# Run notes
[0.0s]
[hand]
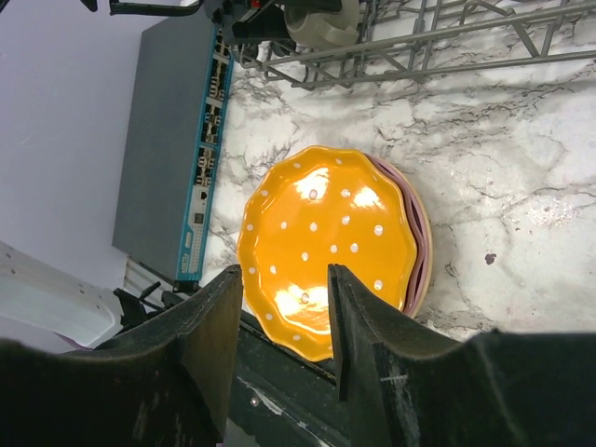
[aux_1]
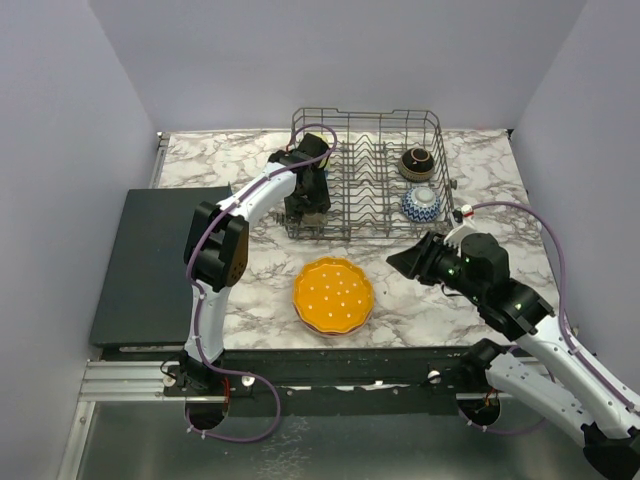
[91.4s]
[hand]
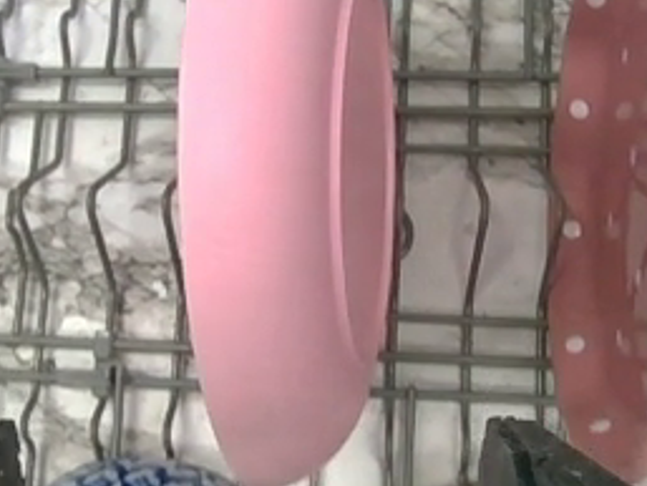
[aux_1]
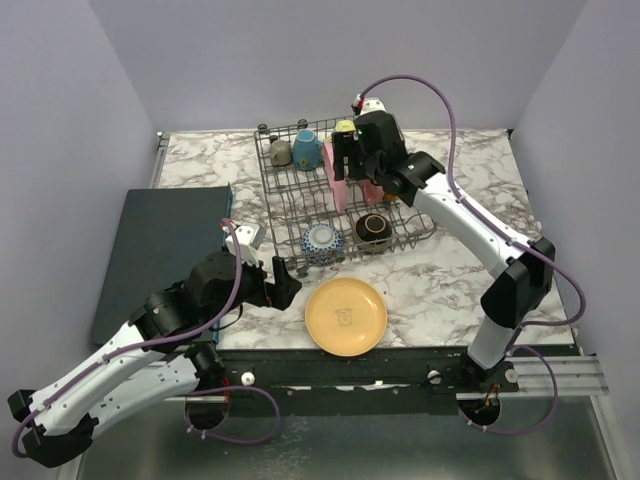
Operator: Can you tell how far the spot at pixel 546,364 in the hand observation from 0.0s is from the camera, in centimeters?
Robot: 3.2
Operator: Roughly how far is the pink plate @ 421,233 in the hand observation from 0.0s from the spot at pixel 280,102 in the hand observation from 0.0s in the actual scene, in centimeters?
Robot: 28.4
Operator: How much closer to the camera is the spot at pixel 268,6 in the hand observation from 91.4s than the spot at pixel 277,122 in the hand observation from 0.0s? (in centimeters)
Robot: 25.6
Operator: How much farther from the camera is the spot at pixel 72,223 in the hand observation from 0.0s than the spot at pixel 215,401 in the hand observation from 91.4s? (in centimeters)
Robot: 47.0
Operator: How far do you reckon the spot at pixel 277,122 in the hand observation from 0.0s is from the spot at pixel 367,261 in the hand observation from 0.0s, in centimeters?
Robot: 25.2
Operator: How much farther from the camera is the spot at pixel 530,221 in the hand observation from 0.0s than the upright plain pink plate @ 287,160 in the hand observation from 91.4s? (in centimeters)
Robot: 4.5
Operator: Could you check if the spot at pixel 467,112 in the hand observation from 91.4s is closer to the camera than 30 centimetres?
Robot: nope
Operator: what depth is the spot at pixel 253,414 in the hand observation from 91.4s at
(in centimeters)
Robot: 24.5
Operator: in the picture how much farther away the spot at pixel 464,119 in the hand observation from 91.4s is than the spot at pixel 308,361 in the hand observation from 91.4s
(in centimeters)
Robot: 16.7
